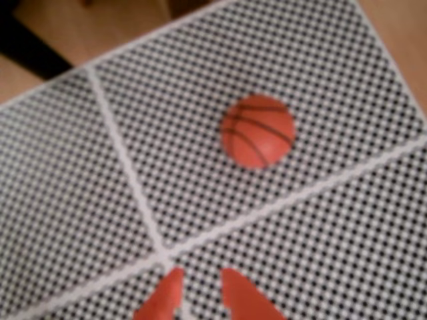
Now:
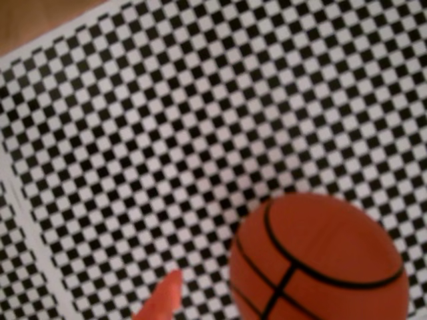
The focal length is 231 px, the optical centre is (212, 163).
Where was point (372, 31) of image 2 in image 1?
[285, 26]
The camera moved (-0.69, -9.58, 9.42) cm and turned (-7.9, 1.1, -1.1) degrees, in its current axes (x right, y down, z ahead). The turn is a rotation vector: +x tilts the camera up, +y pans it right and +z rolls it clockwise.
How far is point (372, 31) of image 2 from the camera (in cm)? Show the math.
In image 1: (285, 26)
Lens distortion: small
Corrected for the turn = (285, 26) rotated by (7.9, -1.1, 1.1) degrees = (290, -19)
Shift in x = 290 − 372 = -82 px
Pixels from centre = 290 − 212 = 78 px
Depth = (focal length × move right − pixels from centre × move ahead) / shift = (231 × (-0.69) − 78 × 9.42) / (-82) = (-159.39 − 734.76) / (-82) = -894.15 / (-82) = 10.9 cm
